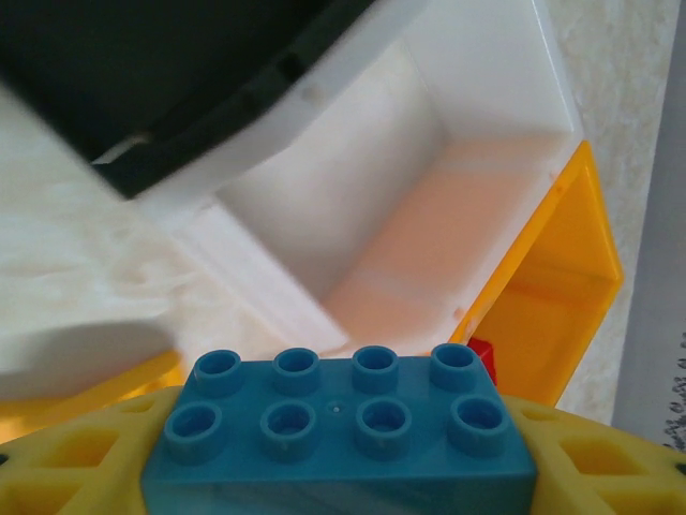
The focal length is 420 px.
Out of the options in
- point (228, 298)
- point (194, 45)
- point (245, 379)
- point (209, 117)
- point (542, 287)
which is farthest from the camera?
point (542, 287)

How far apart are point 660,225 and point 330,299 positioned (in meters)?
0.501

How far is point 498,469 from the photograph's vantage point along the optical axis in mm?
64

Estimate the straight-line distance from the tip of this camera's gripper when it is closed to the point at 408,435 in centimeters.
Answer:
2.8

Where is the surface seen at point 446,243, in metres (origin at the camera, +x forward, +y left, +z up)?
(0.214, -0.056, 0.009)

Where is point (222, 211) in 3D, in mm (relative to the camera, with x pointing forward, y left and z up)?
(150, 40, 17)

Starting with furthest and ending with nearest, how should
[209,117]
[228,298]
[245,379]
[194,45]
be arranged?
[228,298]
[194,45]
[209,117]
[245,379]

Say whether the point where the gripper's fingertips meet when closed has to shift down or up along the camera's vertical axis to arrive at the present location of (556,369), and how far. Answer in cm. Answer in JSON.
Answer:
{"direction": "down", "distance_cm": 3.4}

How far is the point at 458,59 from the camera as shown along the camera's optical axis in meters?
0.216

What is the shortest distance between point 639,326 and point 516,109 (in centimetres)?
47.6

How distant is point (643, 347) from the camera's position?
0.547 metres

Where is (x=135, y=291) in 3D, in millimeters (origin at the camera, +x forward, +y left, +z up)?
(181, 86, -13)

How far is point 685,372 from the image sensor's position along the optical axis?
0.516 m

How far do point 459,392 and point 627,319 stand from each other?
0.533 metres

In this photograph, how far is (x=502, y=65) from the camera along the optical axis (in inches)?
8.06

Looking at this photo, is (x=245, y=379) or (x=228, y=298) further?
(x=228, y=298)

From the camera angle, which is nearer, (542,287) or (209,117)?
(209,117)

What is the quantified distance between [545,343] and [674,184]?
1.264ft

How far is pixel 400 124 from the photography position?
24.5 centimetres

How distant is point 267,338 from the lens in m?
0.223

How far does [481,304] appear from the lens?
0.191 meters

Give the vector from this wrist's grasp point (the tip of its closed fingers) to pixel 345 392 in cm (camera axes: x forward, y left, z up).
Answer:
(-1.1, -0.1, 0.8)

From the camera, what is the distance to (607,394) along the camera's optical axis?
508 mm

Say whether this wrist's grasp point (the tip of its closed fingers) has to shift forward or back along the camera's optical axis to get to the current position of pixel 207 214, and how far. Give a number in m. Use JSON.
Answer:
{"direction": "forward", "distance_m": 0.054}

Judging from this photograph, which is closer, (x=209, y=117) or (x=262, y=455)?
(x=262, y=455)

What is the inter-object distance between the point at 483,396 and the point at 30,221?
0.546 feet
